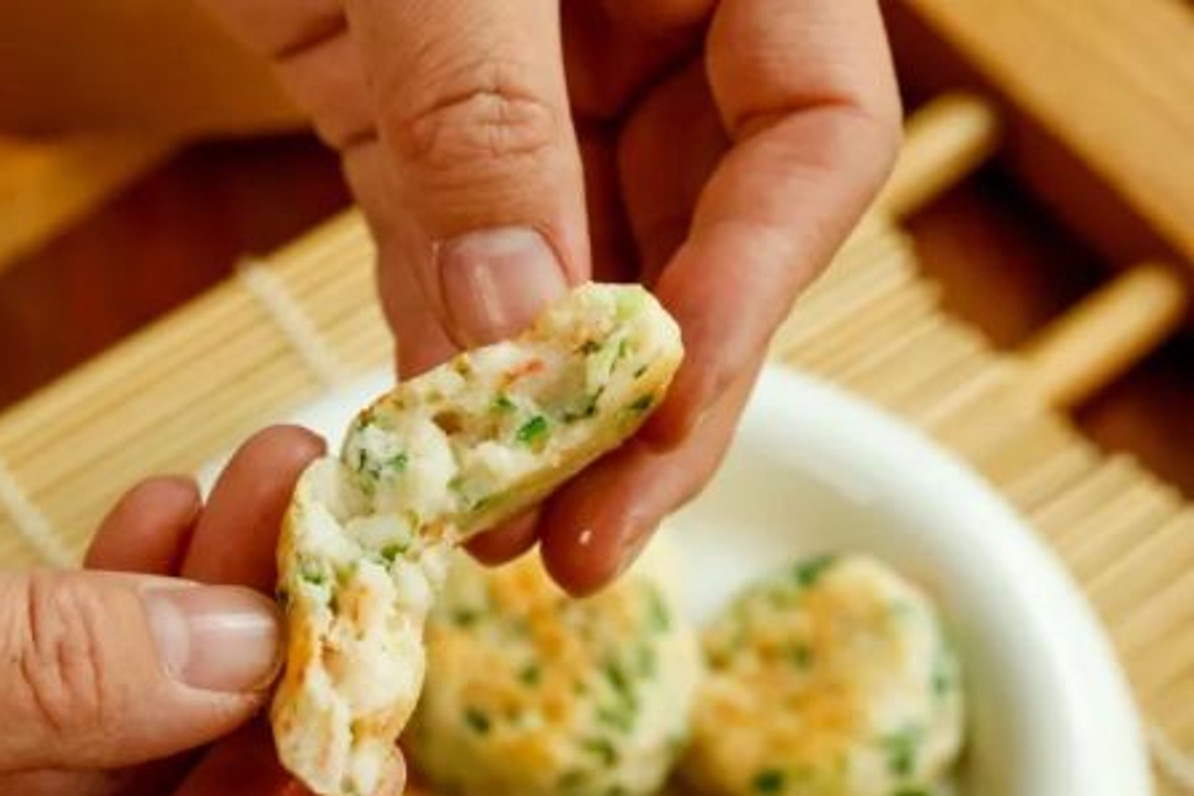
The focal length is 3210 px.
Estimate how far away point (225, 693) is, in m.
0.36
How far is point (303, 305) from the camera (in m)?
0.56
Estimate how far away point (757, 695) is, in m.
0.49
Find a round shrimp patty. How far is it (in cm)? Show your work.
Location: (551, 693)
Opposite edges: (418, 709), (698, 674)
Size in pixels = √((698 − 418)² + (709 − 674)²) = 282 px
Real size ≈ 4.2 cm
Distance from the camera = focal length × real size / size in pixels = 3210 × 4.2 / 282 = 47.8 cm
